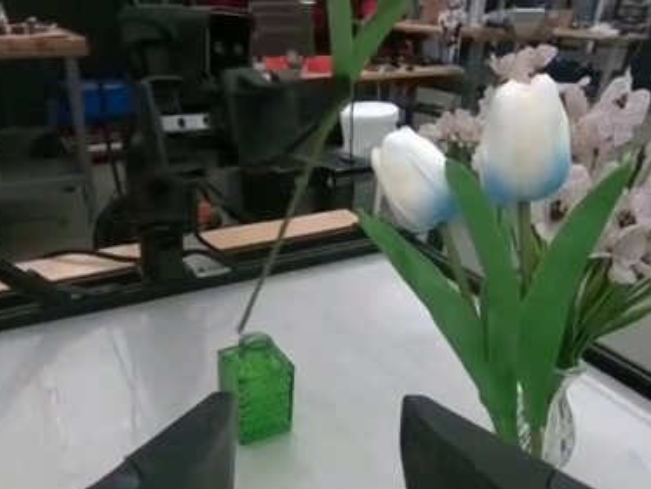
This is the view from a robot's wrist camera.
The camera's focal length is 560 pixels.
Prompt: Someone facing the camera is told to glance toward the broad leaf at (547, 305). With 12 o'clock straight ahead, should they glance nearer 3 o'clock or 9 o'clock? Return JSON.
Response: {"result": "9 o'clock"}

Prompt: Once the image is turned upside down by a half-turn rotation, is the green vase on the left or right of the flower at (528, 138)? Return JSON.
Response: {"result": "right"}

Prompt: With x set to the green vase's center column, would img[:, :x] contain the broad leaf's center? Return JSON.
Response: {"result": "no"}

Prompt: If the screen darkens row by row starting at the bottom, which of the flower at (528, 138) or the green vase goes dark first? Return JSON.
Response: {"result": "the green vase"}

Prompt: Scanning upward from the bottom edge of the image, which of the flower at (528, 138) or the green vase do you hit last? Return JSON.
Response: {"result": "the flower"}

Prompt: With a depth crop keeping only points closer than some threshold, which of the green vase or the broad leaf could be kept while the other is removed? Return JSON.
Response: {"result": "the broad leaf"}

